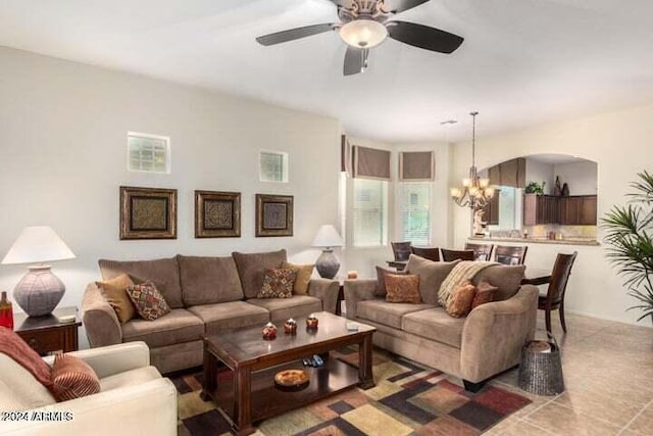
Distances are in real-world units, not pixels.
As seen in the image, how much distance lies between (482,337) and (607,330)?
2.89 metres

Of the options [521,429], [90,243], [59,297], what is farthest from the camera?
[90,243]

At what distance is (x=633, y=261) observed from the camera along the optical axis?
455 centimetres

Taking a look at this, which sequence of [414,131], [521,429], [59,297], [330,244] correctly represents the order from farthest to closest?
[414,131] → [330,244] → [59,297] → [521,429]

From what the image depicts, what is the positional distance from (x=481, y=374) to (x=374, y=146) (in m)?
4.74

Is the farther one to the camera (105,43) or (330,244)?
(330,244)

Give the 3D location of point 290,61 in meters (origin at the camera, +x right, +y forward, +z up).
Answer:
(-0.34, 3.50, 1.47)

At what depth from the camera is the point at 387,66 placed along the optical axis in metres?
3.60

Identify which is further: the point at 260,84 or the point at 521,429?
the point at 260,84

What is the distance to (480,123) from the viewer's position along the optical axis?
5.64 metres

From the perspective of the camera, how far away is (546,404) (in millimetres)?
2713

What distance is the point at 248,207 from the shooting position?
15.4 feet

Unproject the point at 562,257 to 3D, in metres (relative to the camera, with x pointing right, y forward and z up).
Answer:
(2.66, 4.18, -0.45)

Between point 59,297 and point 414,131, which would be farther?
point 414,131

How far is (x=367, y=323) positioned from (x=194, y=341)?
172 centimetres

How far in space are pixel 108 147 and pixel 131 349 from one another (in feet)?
7.70

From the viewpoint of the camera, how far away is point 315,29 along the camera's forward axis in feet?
7.82

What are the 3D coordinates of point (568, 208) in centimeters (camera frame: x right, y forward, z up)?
(573, 880, 22)

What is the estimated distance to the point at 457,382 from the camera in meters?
3.10

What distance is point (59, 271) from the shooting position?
3.51m

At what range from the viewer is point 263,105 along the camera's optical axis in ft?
15.7

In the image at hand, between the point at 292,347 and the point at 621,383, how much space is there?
2776mm

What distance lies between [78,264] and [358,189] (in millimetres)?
4409
